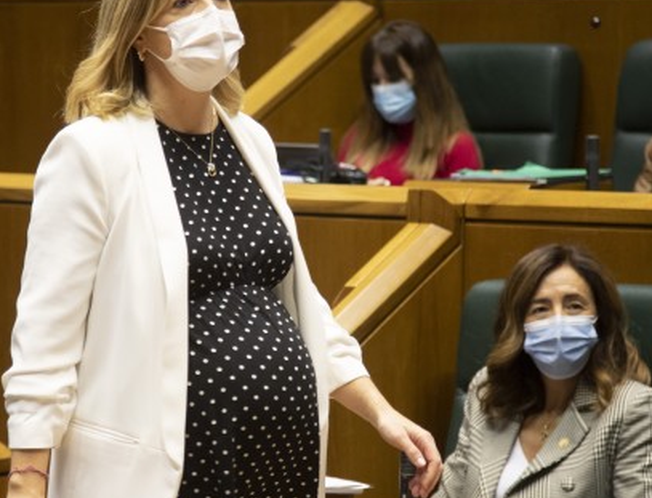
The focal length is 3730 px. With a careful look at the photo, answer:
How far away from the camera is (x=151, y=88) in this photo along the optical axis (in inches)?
122

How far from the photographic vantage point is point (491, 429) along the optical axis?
179 inches

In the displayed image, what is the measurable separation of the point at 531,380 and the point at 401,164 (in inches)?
81.9

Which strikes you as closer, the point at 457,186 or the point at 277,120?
the point at 457,186

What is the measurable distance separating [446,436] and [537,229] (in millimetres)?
298

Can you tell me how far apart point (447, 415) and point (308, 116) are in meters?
2.04

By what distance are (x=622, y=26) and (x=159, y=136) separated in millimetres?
3918

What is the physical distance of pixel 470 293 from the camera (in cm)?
479

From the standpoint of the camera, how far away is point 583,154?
6898 millimetres

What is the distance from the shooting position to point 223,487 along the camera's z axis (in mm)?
2917

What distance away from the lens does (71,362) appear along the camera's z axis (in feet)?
9.34

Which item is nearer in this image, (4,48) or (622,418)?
(622,418)

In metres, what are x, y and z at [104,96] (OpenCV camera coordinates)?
(-0.18, -0.12, 3.01)

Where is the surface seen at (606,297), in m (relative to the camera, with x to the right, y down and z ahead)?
(0.34, 0.06, 4.47)

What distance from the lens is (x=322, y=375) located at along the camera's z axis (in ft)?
10.2

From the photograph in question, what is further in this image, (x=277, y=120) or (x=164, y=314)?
(x=277, y=120)

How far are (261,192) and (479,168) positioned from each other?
11.6ft

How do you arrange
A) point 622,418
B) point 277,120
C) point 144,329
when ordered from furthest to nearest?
point 277,120
point 622,418
point 144,329

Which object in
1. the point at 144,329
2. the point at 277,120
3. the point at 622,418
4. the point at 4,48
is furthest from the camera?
the point at 4,48

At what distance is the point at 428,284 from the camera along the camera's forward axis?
4.93 m

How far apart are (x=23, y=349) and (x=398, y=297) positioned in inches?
79.3

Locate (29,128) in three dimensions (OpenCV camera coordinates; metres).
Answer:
(-0.63, -0.26, 7.96)

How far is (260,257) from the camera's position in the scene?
3.02 metres
